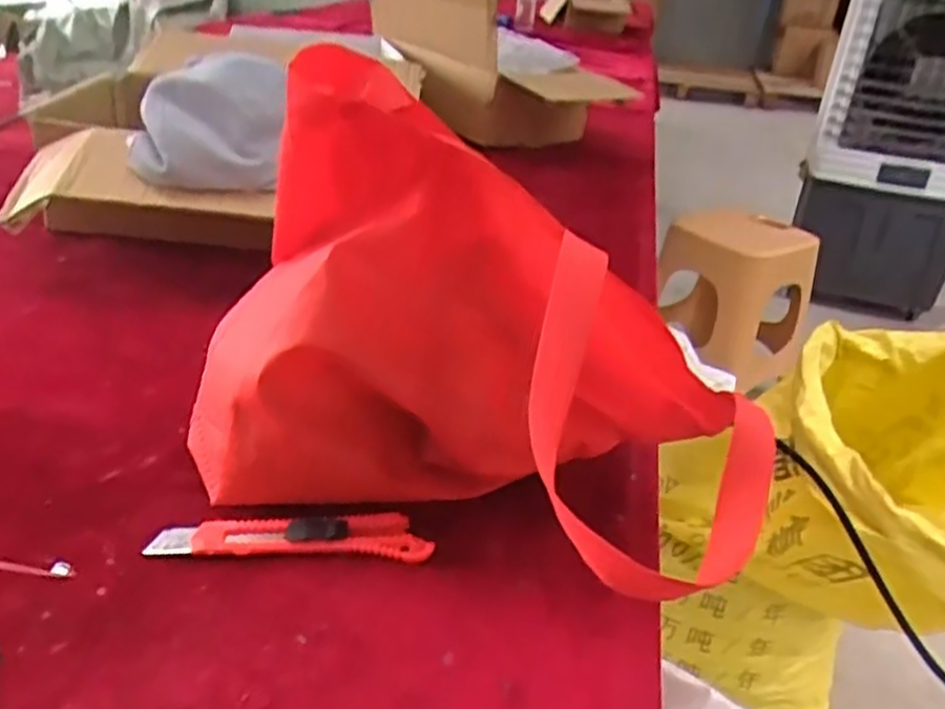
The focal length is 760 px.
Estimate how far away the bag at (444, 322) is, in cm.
44.2
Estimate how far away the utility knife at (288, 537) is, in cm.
44.8
